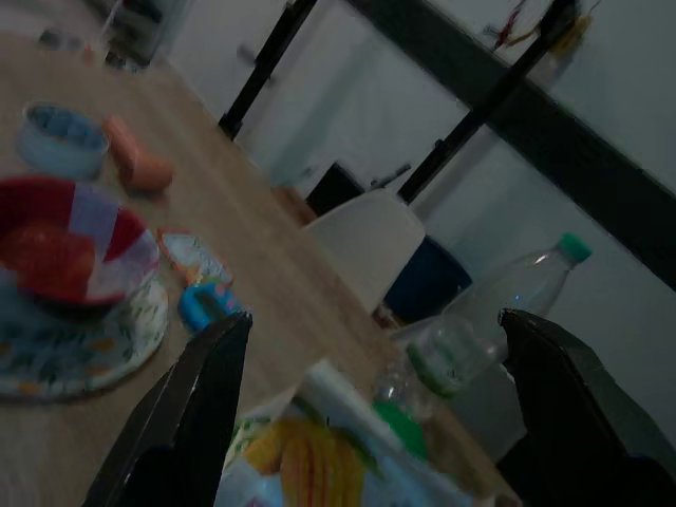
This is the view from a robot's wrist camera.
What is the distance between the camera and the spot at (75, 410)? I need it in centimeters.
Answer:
29.9
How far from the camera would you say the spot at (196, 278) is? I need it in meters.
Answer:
0.462
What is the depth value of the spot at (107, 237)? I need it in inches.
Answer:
14.5
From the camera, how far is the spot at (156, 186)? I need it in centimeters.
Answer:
52.3
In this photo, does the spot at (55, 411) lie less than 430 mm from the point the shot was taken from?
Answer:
Yes
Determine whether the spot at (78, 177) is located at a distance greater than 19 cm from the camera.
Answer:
Yes
